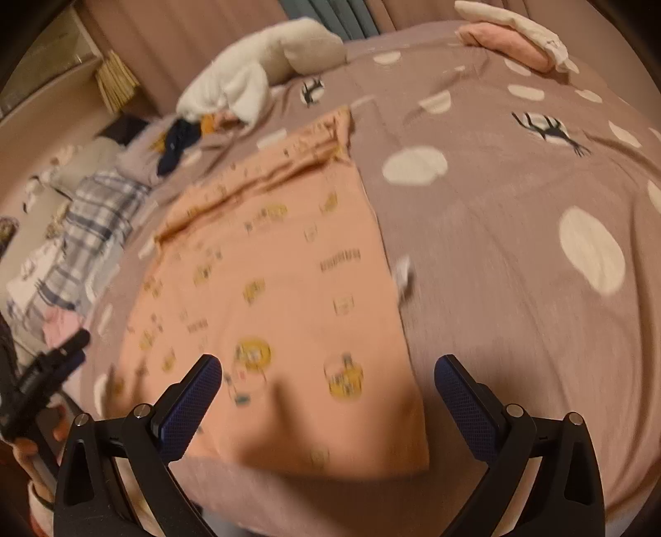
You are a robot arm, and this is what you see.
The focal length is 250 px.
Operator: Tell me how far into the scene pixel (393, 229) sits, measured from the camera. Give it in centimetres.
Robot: 18.1
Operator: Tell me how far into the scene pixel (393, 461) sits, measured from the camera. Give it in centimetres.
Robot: 9.8
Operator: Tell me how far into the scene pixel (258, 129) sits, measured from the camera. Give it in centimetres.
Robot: 50.4
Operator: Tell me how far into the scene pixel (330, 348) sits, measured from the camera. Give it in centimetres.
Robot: 14.4
